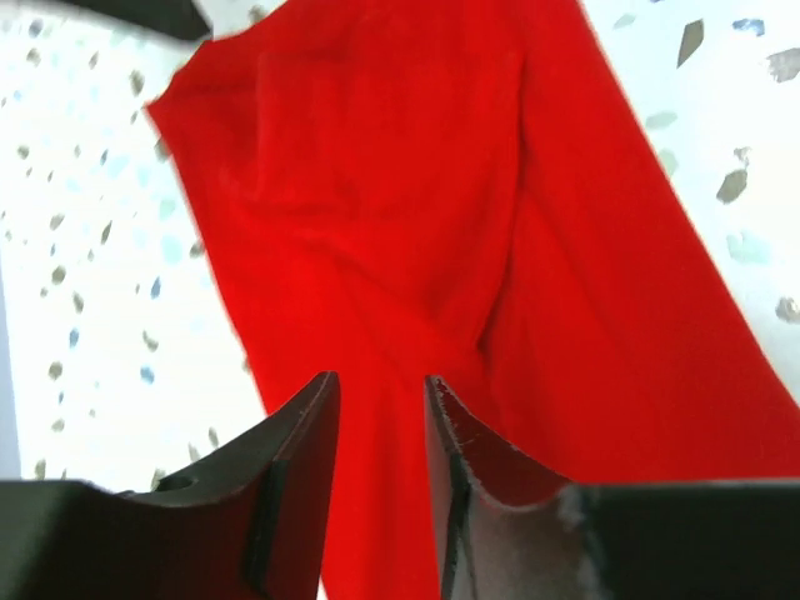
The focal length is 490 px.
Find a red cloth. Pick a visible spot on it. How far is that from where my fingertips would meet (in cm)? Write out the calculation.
Where the fingertips would meet: at (381, 384), depth ≈ 14.8 cm
Red cloth: at (429, 190), depth ≈ 22.6 cm
Forward = object depth − fingertip depth = 22.6 − 14.8 = 7.8 cm
Right of the fingertips ≈ 1.8 cm
Down from the fingertips ≈ -7.7 cm
Distance = √(forward² + right² + down²) = √(7.8² + 1.8² + (-7.7)²) = 11.1 cm
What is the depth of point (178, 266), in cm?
30.9
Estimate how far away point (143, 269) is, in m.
0.323
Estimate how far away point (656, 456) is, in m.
0.192
